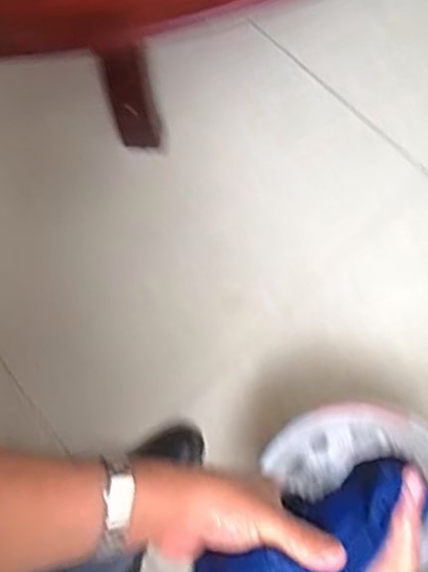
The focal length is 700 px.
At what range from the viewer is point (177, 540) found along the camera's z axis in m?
0.473

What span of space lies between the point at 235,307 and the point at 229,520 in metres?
0.917

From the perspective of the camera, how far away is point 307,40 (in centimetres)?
139.1

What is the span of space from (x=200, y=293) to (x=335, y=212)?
318 mm

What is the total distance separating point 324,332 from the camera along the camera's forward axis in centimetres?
129.7

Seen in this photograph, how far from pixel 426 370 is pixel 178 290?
0.517 meters

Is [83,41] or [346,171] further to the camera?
[346,171]

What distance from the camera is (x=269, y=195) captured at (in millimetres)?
1399

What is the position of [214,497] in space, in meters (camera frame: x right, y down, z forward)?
(0.002, 0.133, 0.470)

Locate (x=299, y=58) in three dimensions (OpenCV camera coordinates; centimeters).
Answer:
(17.9, -47.2, 140.1)

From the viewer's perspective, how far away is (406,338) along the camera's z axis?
4.242 feet

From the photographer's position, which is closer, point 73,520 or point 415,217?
point 73,520

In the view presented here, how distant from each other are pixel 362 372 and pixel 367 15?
2.376 ft

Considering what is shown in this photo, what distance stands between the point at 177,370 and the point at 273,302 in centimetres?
22.8

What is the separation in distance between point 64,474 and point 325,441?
1.977 ft

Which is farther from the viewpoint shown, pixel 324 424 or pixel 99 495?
pixel 324 424

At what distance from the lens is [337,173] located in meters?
1.371

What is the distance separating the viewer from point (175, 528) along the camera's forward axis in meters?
0.470

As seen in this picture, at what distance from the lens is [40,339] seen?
1.521 m

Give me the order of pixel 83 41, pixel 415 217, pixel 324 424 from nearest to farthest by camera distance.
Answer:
pixel 83 41
pixel 324 424
pixel 415 217

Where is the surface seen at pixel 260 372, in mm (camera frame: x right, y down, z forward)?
(90, 156, 1320)

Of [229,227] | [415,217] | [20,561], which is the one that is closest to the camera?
[20,561]

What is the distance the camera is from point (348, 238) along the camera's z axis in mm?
1328
